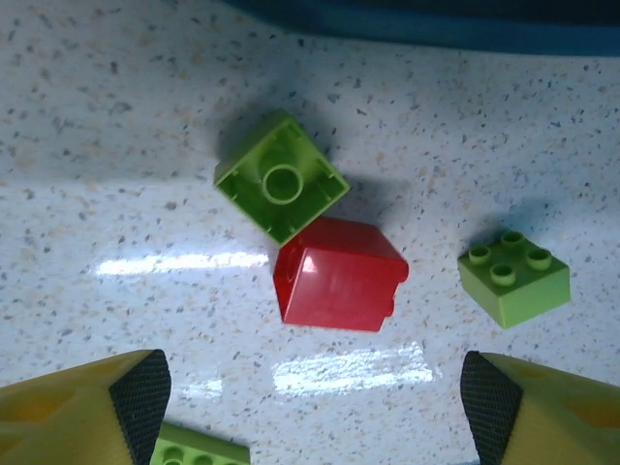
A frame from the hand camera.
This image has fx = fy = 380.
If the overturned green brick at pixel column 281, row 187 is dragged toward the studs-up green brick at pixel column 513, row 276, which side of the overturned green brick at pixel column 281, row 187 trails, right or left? left
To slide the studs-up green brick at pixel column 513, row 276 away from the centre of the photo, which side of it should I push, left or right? left
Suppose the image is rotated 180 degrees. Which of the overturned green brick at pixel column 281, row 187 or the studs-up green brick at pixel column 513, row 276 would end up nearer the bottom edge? the overturned green brick
